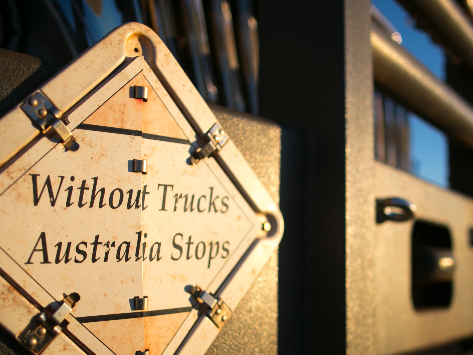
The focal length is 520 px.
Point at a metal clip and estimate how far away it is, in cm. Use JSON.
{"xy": [47, 325], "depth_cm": 43.8}
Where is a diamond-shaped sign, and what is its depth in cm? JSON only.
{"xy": [121, 229], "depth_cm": 48.0}
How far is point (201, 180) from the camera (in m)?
0.529
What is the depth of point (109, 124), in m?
0.474
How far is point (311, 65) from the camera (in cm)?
67.3
